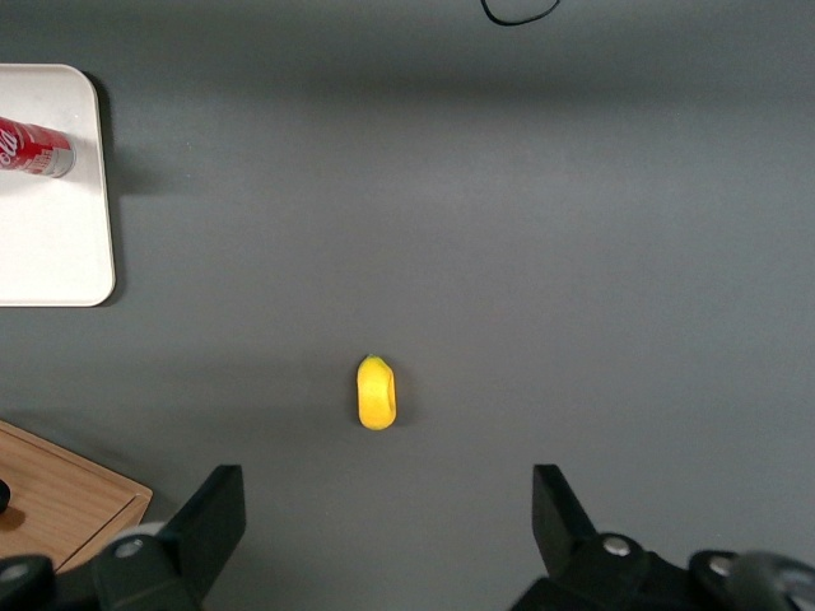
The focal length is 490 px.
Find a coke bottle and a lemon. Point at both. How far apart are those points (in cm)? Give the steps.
Coke bottle: at (36, 145), depth ≈ 49.4 cm
Lemon: at (377, 391), depth ≈ 55.0 cm
Gap across the image ≈ 43.0 cm
Depth gap = 55.0 − 49.4 = 5.6 cm
Straight-line distance = √(gap across the image² + depth gap²) = √(43.0² + 5.6²) = 43.4 cm
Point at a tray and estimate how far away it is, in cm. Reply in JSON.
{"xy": [50, 241], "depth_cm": 56.7}
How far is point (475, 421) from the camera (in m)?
0.611
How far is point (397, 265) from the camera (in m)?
0.578
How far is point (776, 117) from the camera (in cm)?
56.0
